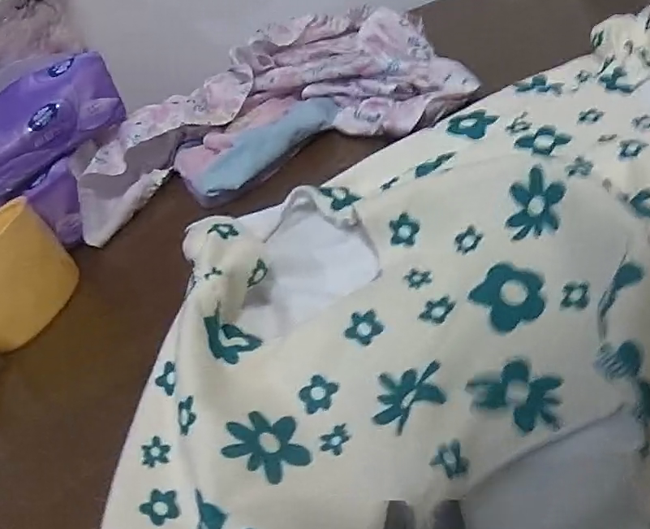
<question>Give me the range from the camera to the spot at column 582, row 331.
(1) 7 inches
(2) 4 inches
(3) 2 inches</question>
<answer>(1) 7 inches</answer>
<question>Tell me the distance from the viewpoint to the spot at column 234, row 366.
(1) 16 inches
(2) 5 inches
(3) 9 inches
(4) 27 inches</question>
<answer>(3) 9 inches</answer>
<question>Which is closest to the camera between the yellow mug at column 9, row 290 and the brown table at column 41, row 436?
(1) the brown table
(2) the yellow mug</question>
<answer>(1) the brown table</answer>
